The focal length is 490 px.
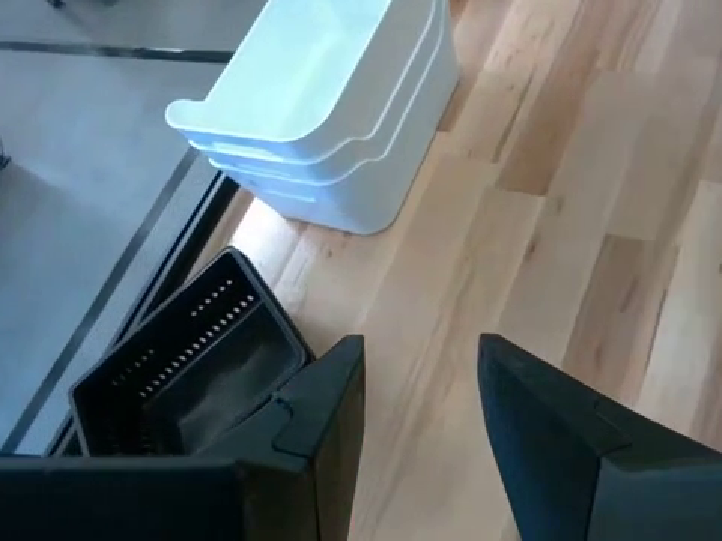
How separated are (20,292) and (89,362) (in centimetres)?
64.7

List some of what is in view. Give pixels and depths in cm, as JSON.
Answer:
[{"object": "black basket", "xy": [191, 361], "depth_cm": 39.0}]

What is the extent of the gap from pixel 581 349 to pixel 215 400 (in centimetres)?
26.1

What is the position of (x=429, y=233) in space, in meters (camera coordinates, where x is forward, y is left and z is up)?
(0.367, -0.052, 0.028)

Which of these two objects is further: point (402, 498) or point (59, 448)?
point (59, 448)

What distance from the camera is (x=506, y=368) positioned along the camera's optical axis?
86mm

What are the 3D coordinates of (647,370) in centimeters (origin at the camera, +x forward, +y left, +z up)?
(26.8, -16.3, -5.7)

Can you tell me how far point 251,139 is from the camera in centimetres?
29.4

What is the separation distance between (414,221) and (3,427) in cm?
204.6

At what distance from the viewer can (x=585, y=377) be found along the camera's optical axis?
0.280 metres

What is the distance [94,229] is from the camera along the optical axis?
6.954 ft

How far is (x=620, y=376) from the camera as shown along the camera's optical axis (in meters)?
0.273

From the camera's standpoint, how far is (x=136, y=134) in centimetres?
232.1

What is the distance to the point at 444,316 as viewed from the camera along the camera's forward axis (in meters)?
0.333

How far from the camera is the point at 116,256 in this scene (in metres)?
1.976

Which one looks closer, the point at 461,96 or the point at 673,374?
the point at 673,374

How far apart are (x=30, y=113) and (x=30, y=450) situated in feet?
6.629

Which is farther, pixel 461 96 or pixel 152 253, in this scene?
pixel 152 253
